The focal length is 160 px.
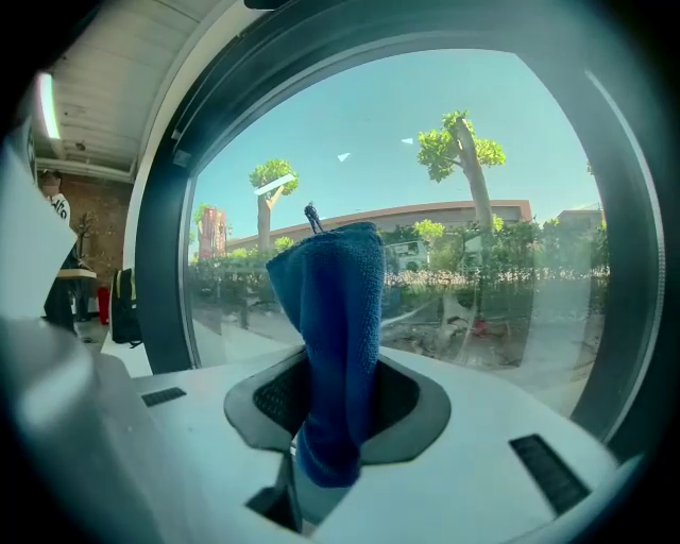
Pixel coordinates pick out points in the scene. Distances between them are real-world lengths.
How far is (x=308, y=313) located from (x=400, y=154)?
21.1cm

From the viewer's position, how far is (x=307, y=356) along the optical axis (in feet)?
0.27

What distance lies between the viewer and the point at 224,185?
289 millimetres

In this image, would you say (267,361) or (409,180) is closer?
(267,361)

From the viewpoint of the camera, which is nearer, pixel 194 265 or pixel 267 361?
pixel 267 361

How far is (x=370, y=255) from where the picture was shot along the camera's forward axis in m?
0.08

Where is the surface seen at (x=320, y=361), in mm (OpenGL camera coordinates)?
(-10, -48, -75)

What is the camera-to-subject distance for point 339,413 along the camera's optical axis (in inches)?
2.88

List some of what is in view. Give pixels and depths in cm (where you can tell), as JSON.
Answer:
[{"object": "window glass", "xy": [499, 191]}, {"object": "blue cloth", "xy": [338, 309], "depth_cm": 7.7}]

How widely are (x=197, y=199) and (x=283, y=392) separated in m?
0.53

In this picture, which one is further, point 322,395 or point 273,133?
point 273,133

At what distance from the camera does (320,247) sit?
8.1cm

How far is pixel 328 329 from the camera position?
7.6cm

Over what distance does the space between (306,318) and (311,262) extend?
0.03m

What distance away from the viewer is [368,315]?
0.07 meters

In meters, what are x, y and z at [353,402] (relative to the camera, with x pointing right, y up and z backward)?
(0.007, -0.071, -0.070)

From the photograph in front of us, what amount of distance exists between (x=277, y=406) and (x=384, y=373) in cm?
5.5

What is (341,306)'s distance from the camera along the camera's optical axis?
0.08 metres
